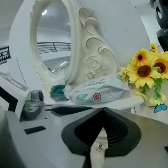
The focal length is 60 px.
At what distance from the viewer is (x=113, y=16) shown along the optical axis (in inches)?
6.07

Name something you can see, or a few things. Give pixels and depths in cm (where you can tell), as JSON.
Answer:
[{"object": "small blue butterfly", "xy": [159, 107], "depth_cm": 7.1}, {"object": "mirror", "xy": [50, 35]}]

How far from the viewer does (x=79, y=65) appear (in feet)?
0.938

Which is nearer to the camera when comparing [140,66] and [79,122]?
[79,122]

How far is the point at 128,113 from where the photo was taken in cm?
7.6

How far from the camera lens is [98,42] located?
0.657 feet

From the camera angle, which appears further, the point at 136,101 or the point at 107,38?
the point at 107,38

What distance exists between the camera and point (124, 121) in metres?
0.059

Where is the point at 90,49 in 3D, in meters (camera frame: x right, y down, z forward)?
(0.021, -0.132, 0.230)

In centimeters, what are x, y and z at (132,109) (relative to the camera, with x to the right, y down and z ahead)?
(10.0, 6.1, 11.5)

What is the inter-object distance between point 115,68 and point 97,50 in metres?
0.098

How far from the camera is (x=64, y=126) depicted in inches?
2.71

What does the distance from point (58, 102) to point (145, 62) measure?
40.6cm

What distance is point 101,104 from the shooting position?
0.536 feet

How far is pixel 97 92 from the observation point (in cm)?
14.8

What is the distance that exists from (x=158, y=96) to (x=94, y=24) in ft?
0.981

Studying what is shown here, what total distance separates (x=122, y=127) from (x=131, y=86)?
0.123m

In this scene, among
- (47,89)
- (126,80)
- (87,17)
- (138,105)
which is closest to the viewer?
(138,105)
